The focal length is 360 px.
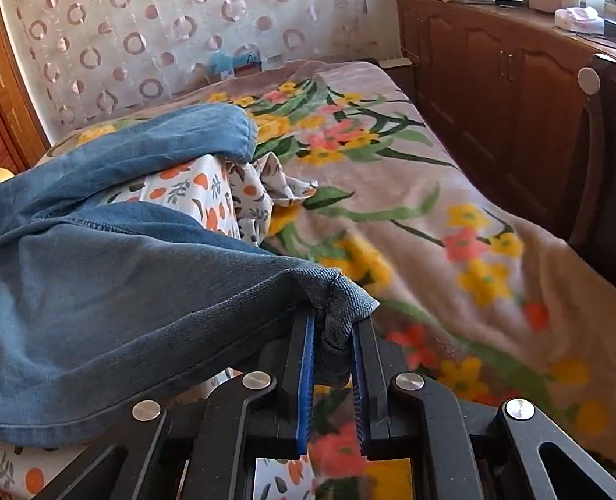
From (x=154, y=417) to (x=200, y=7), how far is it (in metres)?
2.181

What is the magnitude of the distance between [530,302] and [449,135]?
1.484 meters

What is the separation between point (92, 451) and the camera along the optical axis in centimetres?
5.7

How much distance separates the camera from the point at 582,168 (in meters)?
0.902

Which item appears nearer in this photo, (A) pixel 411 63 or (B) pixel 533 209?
(B) pixel 533 209

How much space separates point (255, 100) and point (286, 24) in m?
0.943

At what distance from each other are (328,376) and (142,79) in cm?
226.9

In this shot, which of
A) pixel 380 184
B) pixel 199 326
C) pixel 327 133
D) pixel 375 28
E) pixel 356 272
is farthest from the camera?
pixel 375 28

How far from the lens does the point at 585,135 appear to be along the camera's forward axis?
0.831m

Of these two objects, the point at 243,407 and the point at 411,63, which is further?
the point at 411,63

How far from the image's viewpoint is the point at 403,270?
54.9cm

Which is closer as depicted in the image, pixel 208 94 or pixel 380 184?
pixel 380 184

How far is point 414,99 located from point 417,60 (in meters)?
0.267

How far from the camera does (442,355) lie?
0.440m

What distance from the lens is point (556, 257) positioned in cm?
46.8

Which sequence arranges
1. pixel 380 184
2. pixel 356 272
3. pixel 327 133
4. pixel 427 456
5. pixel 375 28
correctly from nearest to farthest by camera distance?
pixel 427 456 → pixel 356 272 → pixel 380 184 → pixel 327 133 → pixel 375 28

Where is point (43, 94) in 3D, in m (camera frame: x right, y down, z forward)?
(-1.750, -0.968, 1.761)

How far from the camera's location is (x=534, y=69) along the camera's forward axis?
923mm

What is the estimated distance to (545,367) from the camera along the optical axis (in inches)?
14.50

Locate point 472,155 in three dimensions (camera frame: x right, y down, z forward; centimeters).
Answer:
(75.8, -43.0, 152.5)

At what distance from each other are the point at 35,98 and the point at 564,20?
2826 mm

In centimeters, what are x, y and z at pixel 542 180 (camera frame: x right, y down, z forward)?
(82.7, -23.7, 108.0)

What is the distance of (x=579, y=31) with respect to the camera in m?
0.748
